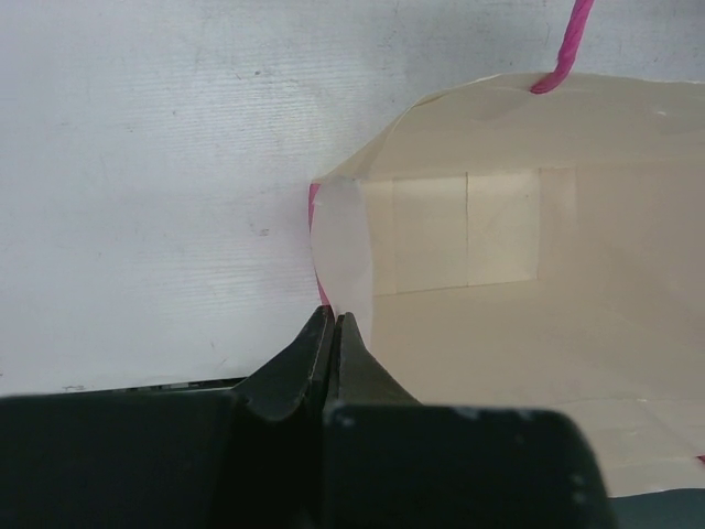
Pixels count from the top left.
Input: How far from the camera would you say the surface at (318, 375) is?
[a] 37 cm
[b] 23 cm
[c] 14 cm
[d] 9 cm
Output: d
Input: How far from the camera would you say the surface at (312, 334) is?
[a] 12 cm
[b] 7 cm
Output: a
Input: How far from the camera would you say the surface at (174, 375) is?
[a] 41 cm
[b] 64 cm
[c] 16 cm
[d] 26 cm
Output: a
Input: How far from the camera would you say the surface at (599, 316) is?
[a] 78 cm
[b] 18 cm
[c] 38 cm
Output: c
Input: How far from the camera would you say the surface at (252, 119) is?
[a] 36 cm
[b] 19 cm
Output: a
Input: How far from the camera would you say the surface at (207, 243) is?
[a] 38 cm
[b] 24 cm
[c] 95 cm
[d] 60 cm
Output: a
